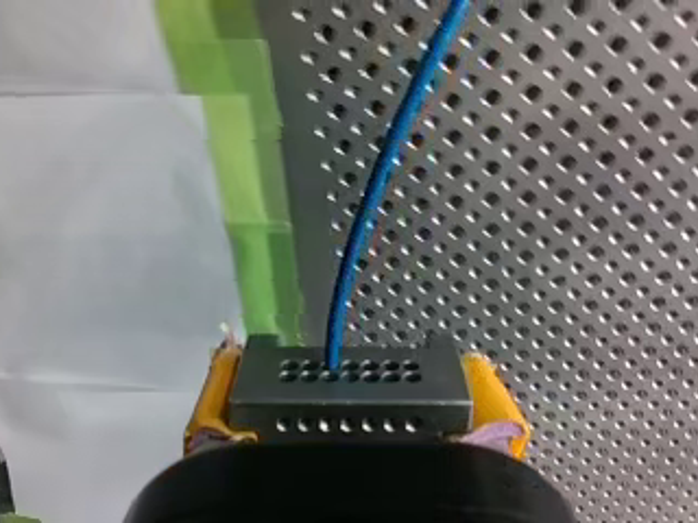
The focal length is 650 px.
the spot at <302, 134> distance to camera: 36 cm.
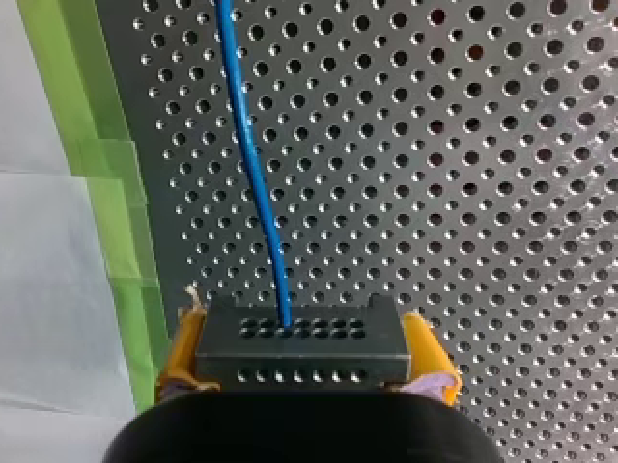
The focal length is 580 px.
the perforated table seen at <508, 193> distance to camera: 36 cm.
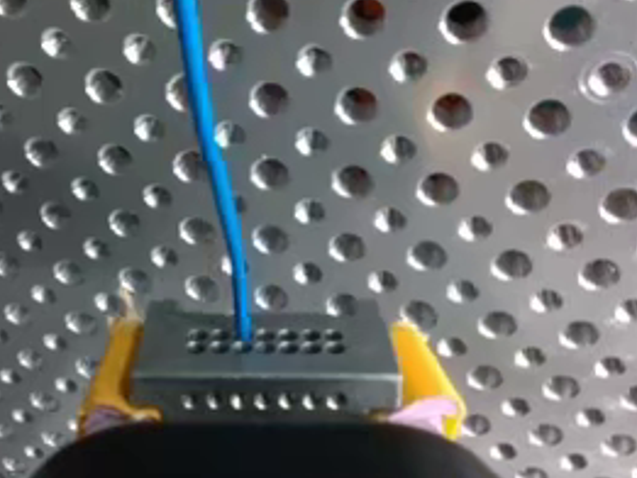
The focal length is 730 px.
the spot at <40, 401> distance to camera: 25 cm.
